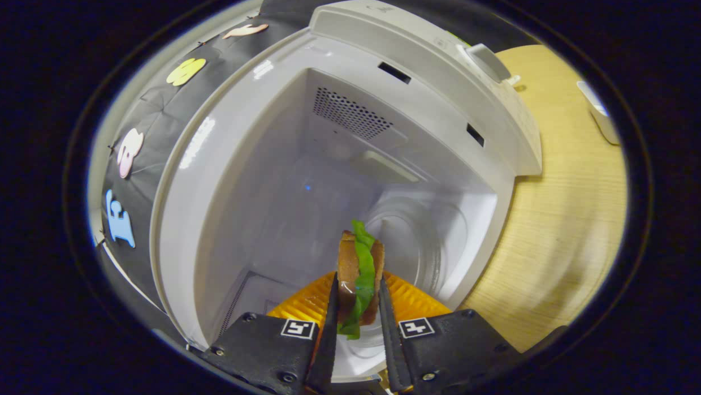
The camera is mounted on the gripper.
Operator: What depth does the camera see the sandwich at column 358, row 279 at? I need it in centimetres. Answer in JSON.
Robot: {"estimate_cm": 10.5}
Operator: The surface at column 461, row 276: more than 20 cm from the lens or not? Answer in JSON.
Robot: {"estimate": false}
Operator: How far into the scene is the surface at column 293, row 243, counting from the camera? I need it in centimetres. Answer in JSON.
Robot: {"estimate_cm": 31.0}
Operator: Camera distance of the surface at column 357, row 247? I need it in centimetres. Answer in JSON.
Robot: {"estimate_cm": 12.1}
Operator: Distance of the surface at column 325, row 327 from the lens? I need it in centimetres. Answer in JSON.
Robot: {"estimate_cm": 6.1}
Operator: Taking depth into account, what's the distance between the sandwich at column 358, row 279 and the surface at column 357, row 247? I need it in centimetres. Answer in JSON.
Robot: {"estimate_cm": 2.6}
